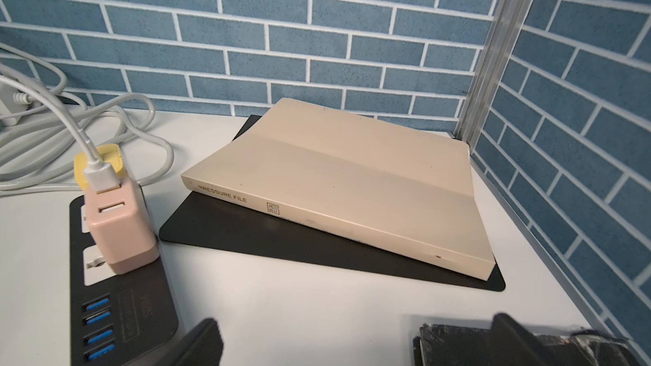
**How big is the gap between the gripper tips and the dark book at x=462, y=362?
A) 217 mm
B) 124 mm
C) 378 mm
D) 661 mm**
B

